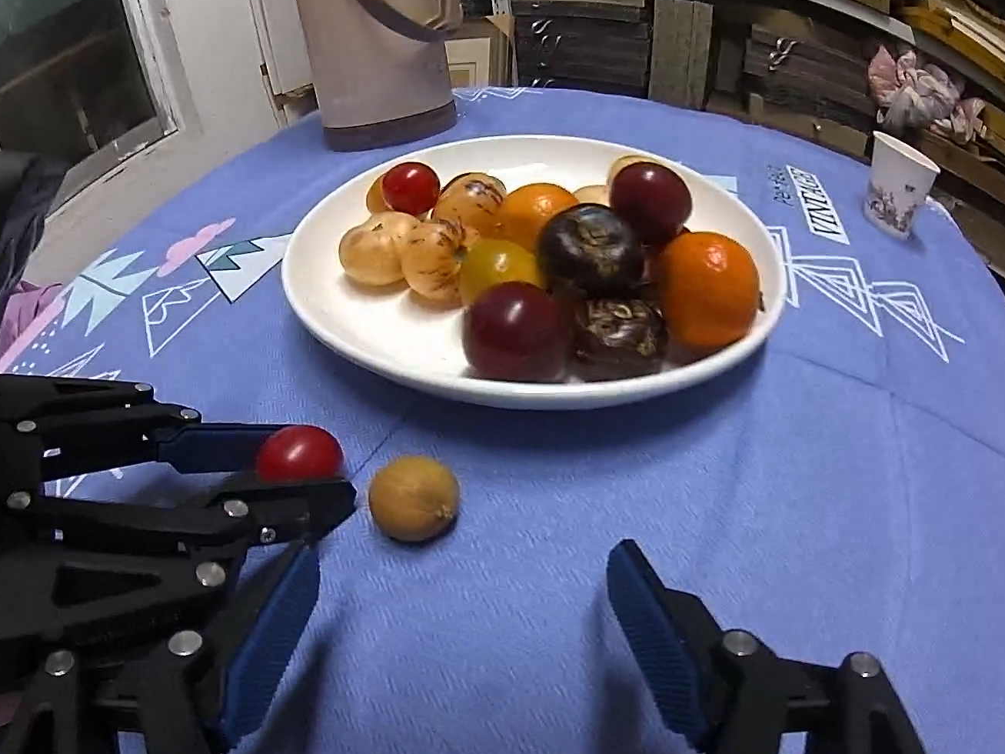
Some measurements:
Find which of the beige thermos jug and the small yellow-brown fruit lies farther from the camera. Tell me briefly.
The beige thermos jug.

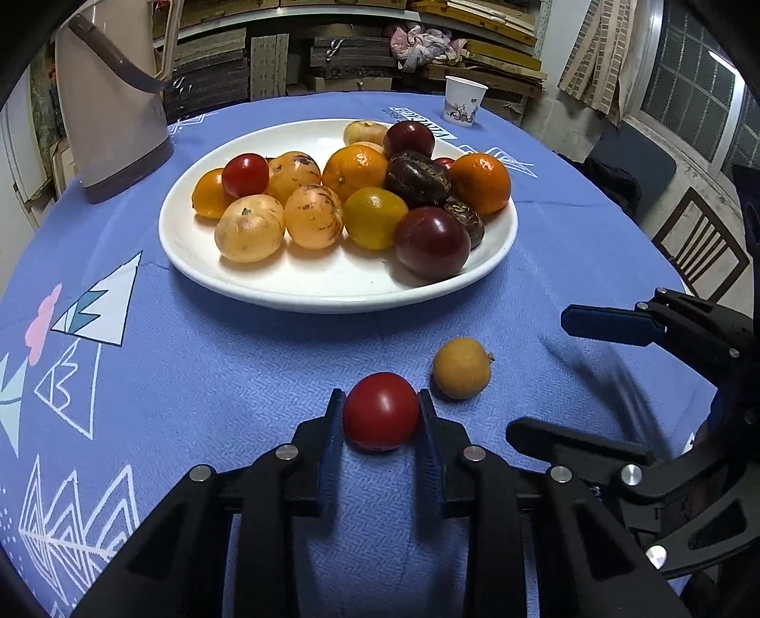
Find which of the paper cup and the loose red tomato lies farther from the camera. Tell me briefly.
The paper cup.

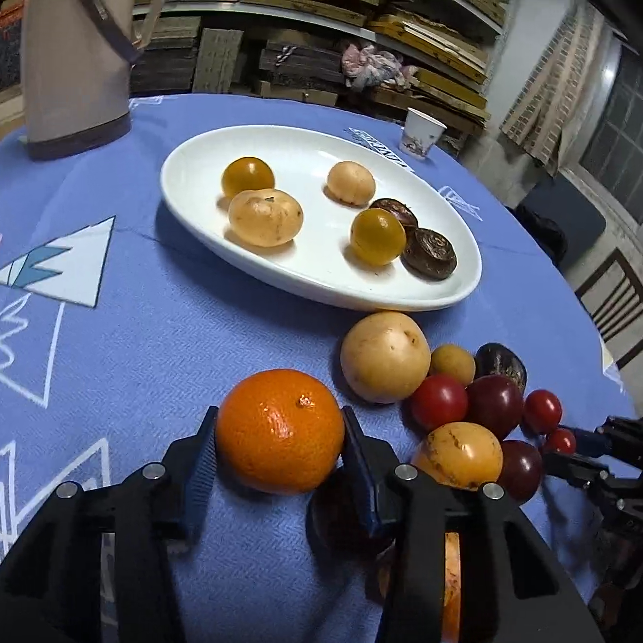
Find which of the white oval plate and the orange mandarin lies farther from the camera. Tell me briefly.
The white oval plate.

